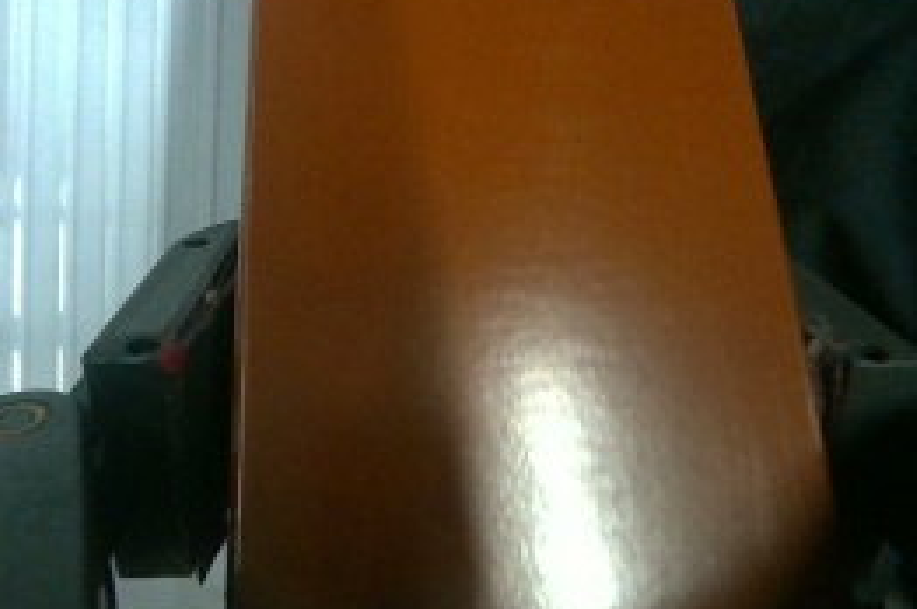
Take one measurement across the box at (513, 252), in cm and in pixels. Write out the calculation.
Physical span ≈ 5.5 cm
Edge pixels: (243, 252), (785, 252)
Apparent span = 785 − 243 = 542 px
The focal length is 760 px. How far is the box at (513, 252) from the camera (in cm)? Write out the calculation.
Depth = focal length × physical span / apparent span = 760 × 5.5 / 542 = 7.7 cm
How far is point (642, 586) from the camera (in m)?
0.067
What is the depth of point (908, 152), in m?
0.262
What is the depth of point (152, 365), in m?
0.071
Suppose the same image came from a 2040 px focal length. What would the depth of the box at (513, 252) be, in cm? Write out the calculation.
Depth = focal length × physical span / apparent span = 2040 × 5.5 / 542 = 20.7 cm
